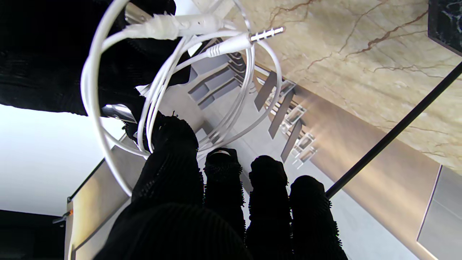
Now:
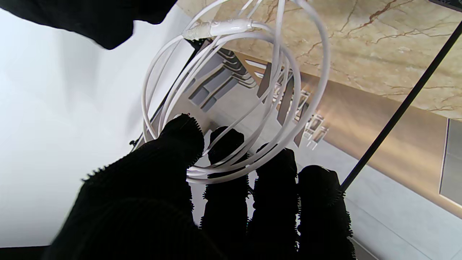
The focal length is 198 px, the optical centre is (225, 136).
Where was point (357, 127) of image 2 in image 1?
[347, 154]
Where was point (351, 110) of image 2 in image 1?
[344, 135]
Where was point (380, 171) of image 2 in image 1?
[360, 205]
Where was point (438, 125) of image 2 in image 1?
[429, 169]
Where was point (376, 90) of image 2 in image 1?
[371, 120]
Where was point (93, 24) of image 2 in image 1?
moved
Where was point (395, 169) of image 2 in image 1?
[377, 206]
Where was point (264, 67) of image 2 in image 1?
[267, 74]
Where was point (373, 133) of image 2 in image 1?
hidden
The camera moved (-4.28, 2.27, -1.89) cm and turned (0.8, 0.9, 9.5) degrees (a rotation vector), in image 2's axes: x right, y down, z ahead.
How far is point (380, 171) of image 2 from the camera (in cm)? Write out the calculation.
In image 1: (360, 205)
Lens distortion: small
Without the rotation = (360, 205) rotated by (-0.8, -0.9, -9.5) degrees = (366, 184)
Disparity in x = 366 − 380 = -14 px
Pixels from centre = 366 − 225 = 141 px
Depth = (focal length × move right − pixels from centre × move ahead) ÷ disparity = (198 × (-4.28) − 141 × (-1.89)) ÷ (-14) = (-847.44 − (-266.49)) ÷ (-14) = -580.95 ÷ (-14) = 41.5 cm
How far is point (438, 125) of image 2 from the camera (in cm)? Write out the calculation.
In image 1: (429, 169)
Lens distortion: too large to triangulate
Estimated depth ≈ 36.8 cm
